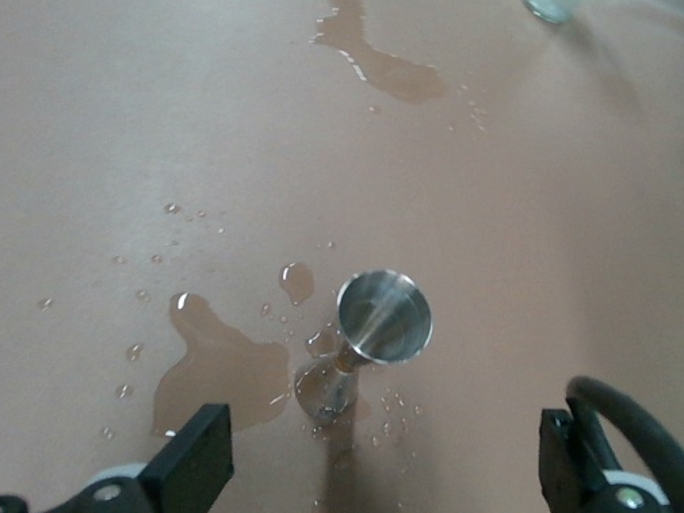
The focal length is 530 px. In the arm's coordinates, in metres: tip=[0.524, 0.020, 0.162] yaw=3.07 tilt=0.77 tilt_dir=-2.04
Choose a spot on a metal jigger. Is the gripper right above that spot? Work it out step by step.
Metal jigger: at (382, 310)
Spot straight below the gripper: (296, 507)
Error right in the image ≈ 0.019 m
Error up in the image ≈ 0.082 m
Image right, in the arm's axes = (cos(yaw), sin(yaw)) = (cos(3.07), sin(3.07)) = (-0.997, 0.072)
Image up, in the arm's axes = (-sin(yaw), cos(yaw)) = (-0.072, -0.997)
Move = error right * image right + error up * image up = 0.019 * (-0.997, 0.072) + 0.082 * (-0.072, -0.997) = (-0.025, -0.080) m
Target = tip + move = (0.524, 0.020) + (-0.025, -0.080) = (0.499, -0.060) m
Distance to move = sqrt((-0.025)^2 + (-0.080)^2) = 0.084 m
Lined up (within 0.02 m)? 0.084 >= 0.02, so no
